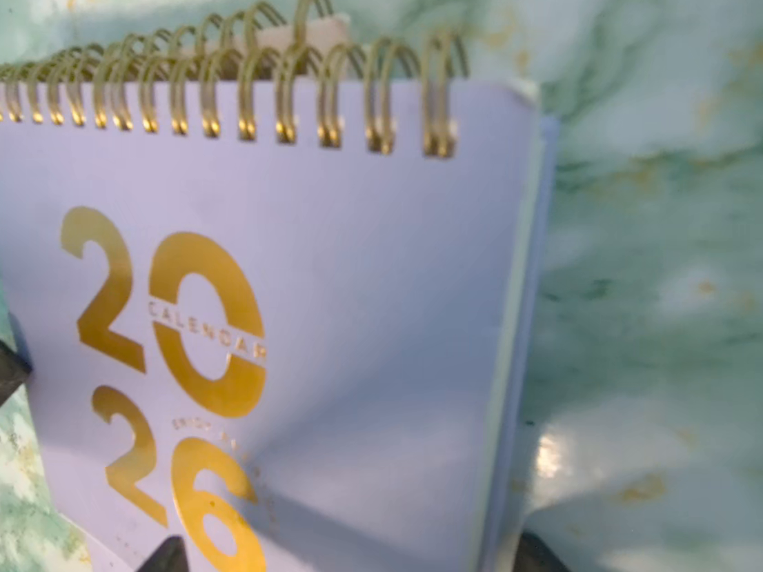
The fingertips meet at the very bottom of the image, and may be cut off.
the calendar itself side relative to gripper (left/right): left
the calendar itself depth estimate (cm): 8.7
wrist frame vert delta from the tool axis to the calendar itself (cm): up: 5.5
